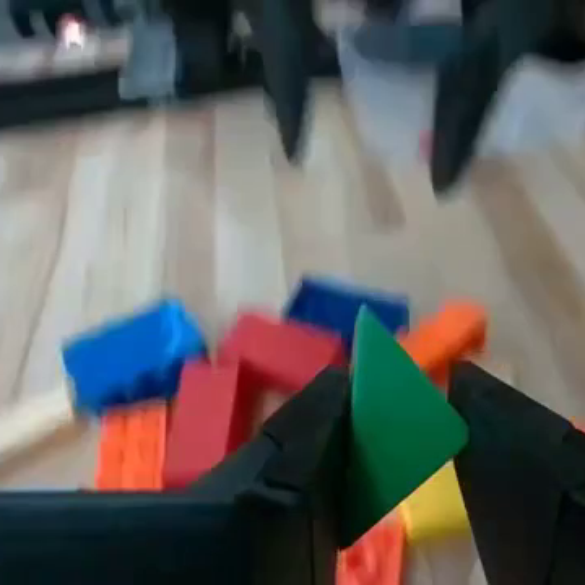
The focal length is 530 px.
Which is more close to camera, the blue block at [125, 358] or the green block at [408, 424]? green block
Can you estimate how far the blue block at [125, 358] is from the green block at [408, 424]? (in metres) 0.214
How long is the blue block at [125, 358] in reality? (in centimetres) 6.4
